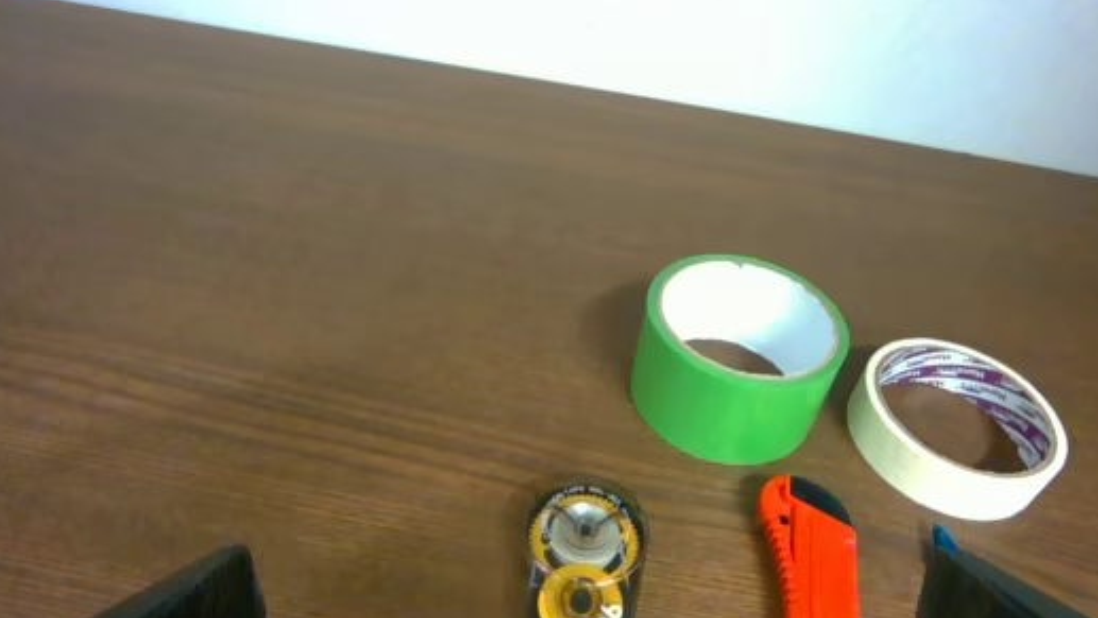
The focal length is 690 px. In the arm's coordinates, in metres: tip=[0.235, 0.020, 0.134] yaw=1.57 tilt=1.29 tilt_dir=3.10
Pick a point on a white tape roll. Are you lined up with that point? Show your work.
White tape roll: at (973, 493)
Where the gripper would land if lowered vertically: below the picture
Error right in the picture: about 0.172 m
Error up in the picture: about 0.122 m
Picture right, in the arm's axes = (cos(yaw), sin(yaw)) = (cos(1.57), sin(1.57)) = (0.001, 1.000)
Picture up, in the arm's axes = (-sin(yaw), cos(yaw)) = (-1.000, 0.001)
Move = error right * picture right + error up * picture up = 0.172 * (0.001, 1.000) + 0.122 * (-1.000, 0.001) = (-0.122, 0.172) m
New position = tip + move = (0.235, 0.020) + (-0.122, 0.172) = (0.113, 0.192) m
Length of the move = sqrt((-0.122)^2 + 0.172^2) = 0.211 m
Lined up (within 0.02 m)? 0.211 >= 0.02, so no
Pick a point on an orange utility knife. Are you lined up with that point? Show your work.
Orange utility knife: at (812, 540)
Where the gripper would land if lowered vertically: below the picture
Error right in the picture: about 0.097 m
Error up in the picture: about 0.095 m
Picture right, in the arm's axes = (cos(yaw), sin(yaw)) = (cos(1.57), sin(1.57)) = (0.001, 1.000)
Picture up, in the arm's axes = (-sin(yaw), cos(yaw)) = (-1.000, 0.001)
Move = error right * picture right + error up * picture up = 0.097 * (0.001, 1.000) + 0.095 * (-1.000, 0.001) = (-0.095, 0.097) m
New position = tip + move = (0.235, 0.020) + (-0.095, 0.097) = (0.140, 0.117) m
Length of the move = sqrt((-0.095)^2 + 0.097^2) = 0.136 m
Lined up (within 0.02 m)? 0.136 >= 0.02, so no
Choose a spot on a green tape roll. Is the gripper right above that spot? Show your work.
Green tape roll: at (733, 415)
Where the gripper would land if lowered vertically: below the picture
Error right in the picture: about 0.069 m
Error up in the picture: about 0.140 m
Picture right, in the arm's axes = (cos(yaw), sin(yaw)) = (cos(1.57), sin(1.57)) = (0.001, 1.000)
Picture up, in the arm's axes = (-sin(yaw), cos(yaw)) = (-1.000, 0.001)
Move = error right * picture right + error up * picture up = 0.069 * (0.001, 1.000) + 0.140 * (-1.000, 0.001) = (-0.140, 0.069) m
New position = tip + move = (0.235, 0.020) + (-0.140, 0.069) = (0.095, 0.089) m
Length of the move = sqrt((-0.140)^2 + 0.069^2) = 0.156 m
Lined up (within 0.02 m)? 0.156 >= 0.02, so no
